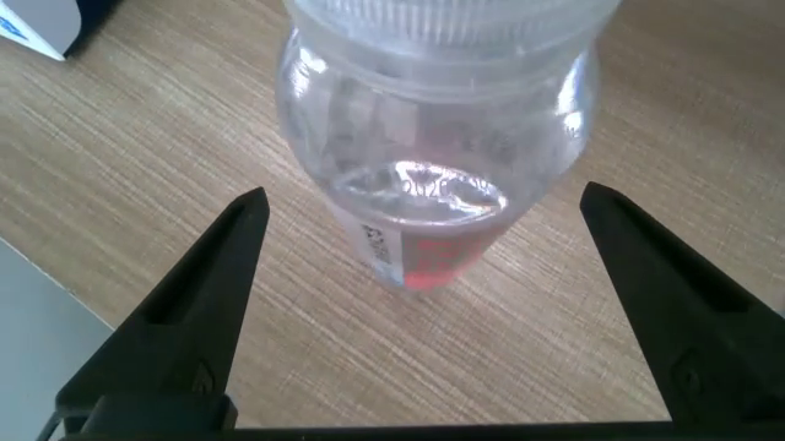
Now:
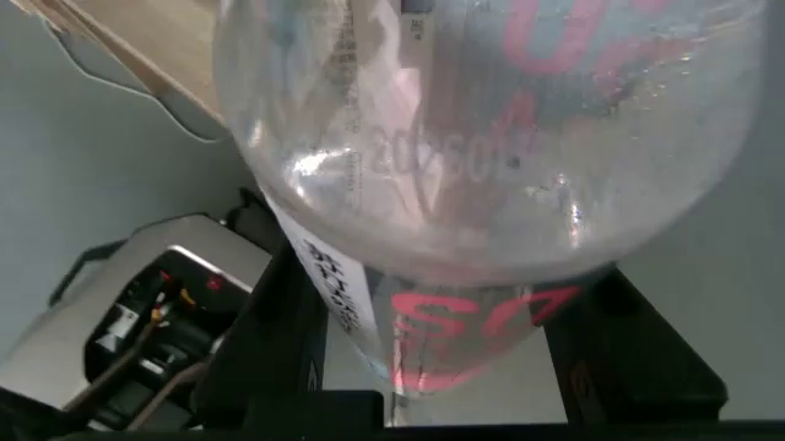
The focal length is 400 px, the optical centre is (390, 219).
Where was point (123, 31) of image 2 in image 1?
out of view
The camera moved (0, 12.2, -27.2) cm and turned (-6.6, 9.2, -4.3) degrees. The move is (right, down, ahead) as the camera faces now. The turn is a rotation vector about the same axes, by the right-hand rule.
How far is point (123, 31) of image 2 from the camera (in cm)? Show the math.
Match in image 1: out of view, so can't triangulate
Estimated depth: about 45.8 cm
